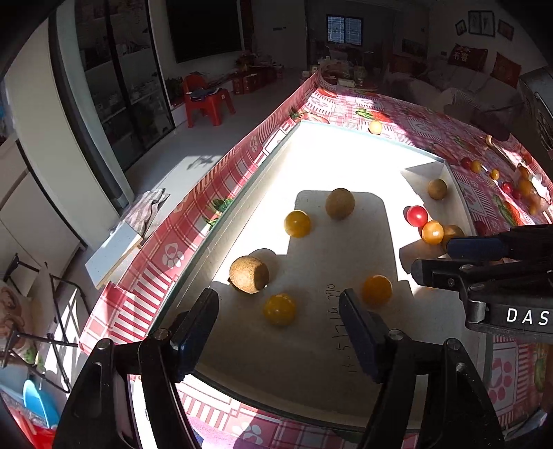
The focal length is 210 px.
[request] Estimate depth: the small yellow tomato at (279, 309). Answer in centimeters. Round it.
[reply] 12 cm.
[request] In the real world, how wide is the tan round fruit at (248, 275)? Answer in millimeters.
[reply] 25 mm.
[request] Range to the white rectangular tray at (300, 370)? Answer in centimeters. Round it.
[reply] 11 cm.
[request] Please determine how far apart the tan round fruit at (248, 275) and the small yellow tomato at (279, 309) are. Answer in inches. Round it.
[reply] 1 in.
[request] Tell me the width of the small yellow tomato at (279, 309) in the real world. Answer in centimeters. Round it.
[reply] 2 cm.
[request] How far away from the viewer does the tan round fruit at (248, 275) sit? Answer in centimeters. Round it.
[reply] 13 cm.
